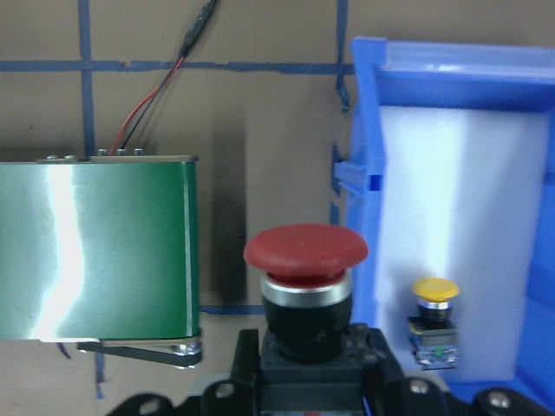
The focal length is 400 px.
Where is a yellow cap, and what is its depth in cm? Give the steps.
Position in the image: (434, 289)
Endpoints: (413, 289), (458, 289)
Span in the image = 458 − 413 = 45 px
Real span ≈ 3.8 cm
Distance from the camera = focal length × real span ÷ span in the image = 400 × 3.8 ÷ 45 = 33.8 cm
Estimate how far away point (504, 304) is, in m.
0.38
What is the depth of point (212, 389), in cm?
11.1
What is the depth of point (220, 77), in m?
0.38
